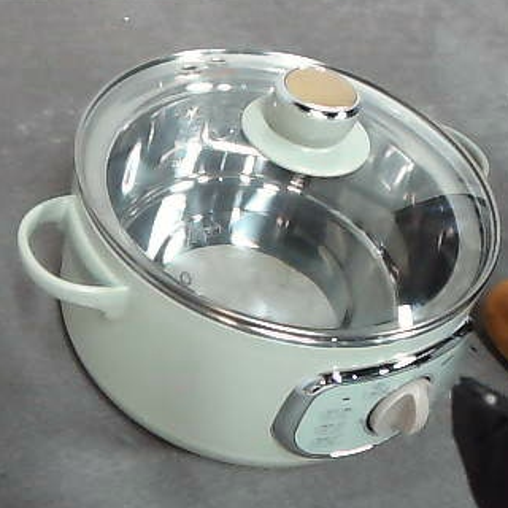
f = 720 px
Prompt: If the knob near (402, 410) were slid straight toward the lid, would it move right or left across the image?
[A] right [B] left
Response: B

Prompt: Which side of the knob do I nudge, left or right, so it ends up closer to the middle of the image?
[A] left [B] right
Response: B

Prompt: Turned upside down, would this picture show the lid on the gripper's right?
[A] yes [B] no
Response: B

